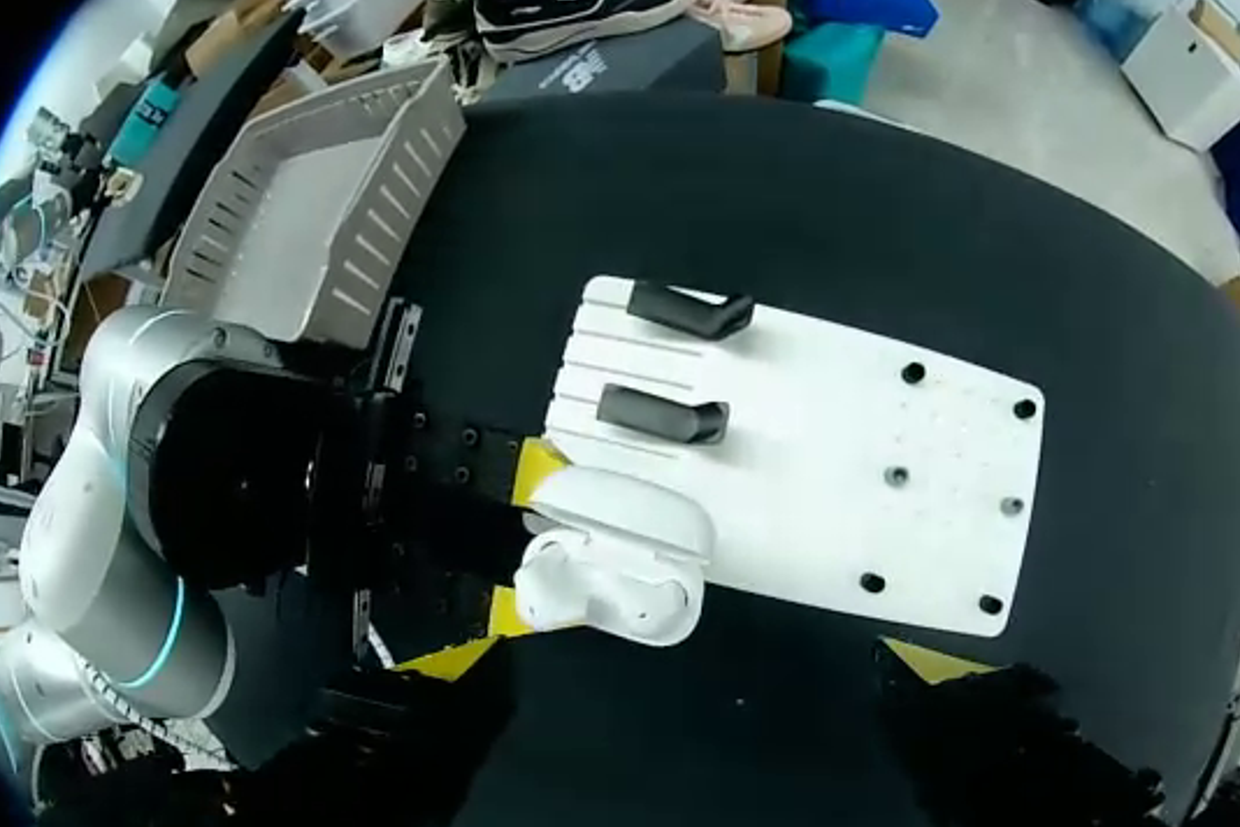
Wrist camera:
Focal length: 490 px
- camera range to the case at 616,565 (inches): 4.8
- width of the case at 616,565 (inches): 1.8
